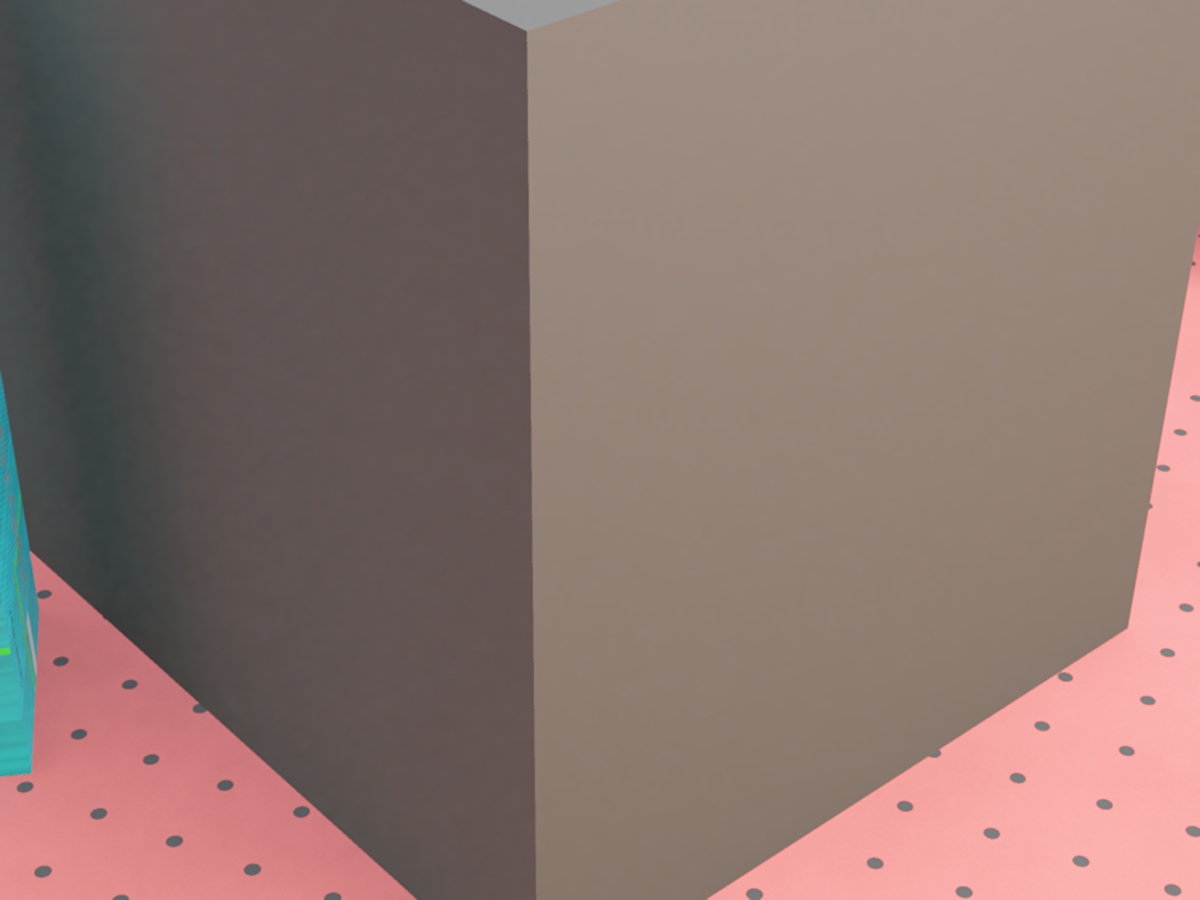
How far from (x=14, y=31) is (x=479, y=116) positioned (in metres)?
0.171

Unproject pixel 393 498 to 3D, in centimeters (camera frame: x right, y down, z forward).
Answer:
(-4.1, 1.0, 43.8)

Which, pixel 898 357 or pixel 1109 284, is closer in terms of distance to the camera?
pixel 898 357

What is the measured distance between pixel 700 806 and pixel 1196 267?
1.139ft

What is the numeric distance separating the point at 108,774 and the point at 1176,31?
0.974ft

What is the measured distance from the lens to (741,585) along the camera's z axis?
455 mm

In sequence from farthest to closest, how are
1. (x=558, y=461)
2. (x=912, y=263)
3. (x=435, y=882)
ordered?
(x=435, y=882), (x=912, y=263), (x=558, y=461)

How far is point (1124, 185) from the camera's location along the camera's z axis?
48.7 cm

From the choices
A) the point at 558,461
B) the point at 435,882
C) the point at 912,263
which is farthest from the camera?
the point at 435,882

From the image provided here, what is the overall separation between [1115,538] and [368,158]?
24.2 centimetres

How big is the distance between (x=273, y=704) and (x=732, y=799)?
11.1 cm

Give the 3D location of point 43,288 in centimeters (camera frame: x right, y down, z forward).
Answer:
(-13.3, -3.9, 53.4)

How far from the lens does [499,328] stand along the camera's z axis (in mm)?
387

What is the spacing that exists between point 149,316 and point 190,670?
0.331 ft

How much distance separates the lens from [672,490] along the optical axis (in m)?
0.426

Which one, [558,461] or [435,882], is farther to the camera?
[435,882]

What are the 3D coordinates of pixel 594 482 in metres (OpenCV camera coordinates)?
(-0.001, 0.006, 0.409)

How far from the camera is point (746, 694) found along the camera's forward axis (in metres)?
0.473

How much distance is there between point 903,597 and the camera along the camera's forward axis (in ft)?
1.638

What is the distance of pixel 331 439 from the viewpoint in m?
0.449

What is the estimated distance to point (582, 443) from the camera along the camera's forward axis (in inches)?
15.82

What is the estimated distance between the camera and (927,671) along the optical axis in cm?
52.1
